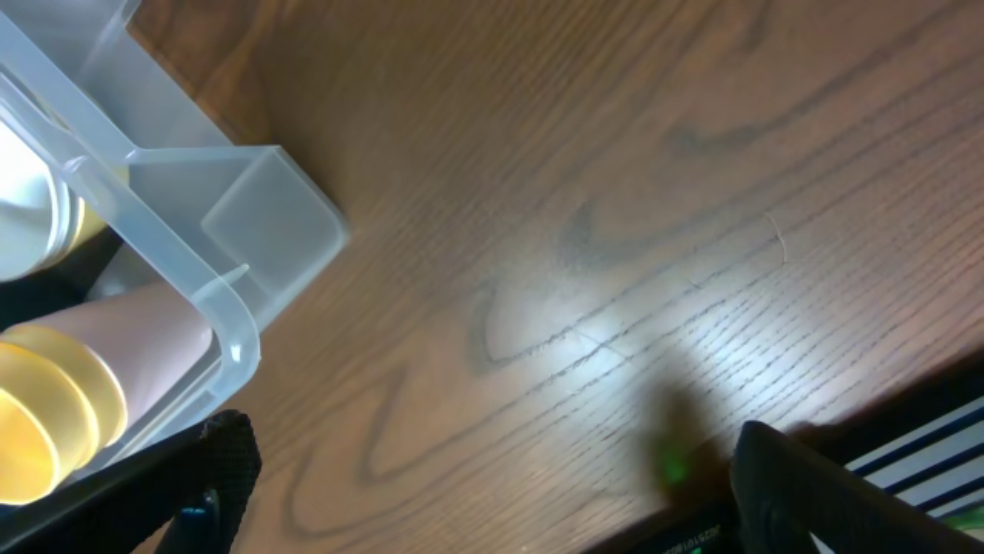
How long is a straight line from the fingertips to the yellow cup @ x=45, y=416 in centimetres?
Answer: 22.0 cm
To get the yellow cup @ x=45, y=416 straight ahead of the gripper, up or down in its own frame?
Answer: down
